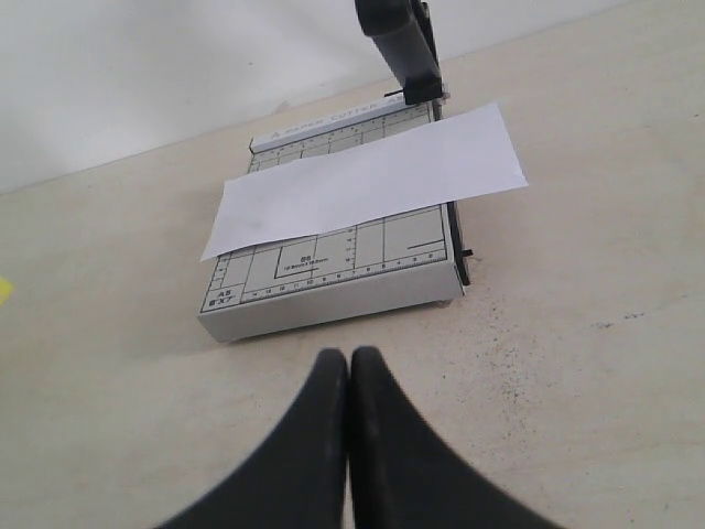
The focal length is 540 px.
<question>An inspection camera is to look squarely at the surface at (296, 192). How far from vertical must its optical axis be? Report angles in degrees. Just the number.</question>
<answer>2</answer>
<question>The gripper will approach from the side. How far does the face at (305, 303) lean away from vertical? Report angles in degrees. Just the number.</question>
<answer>1</answer>
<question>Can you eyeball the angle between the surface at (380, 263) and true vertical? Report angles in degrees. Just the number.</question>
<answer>88</answer>
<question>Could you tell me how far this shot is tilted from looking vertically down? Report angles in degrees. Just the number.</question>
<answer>51</answer>
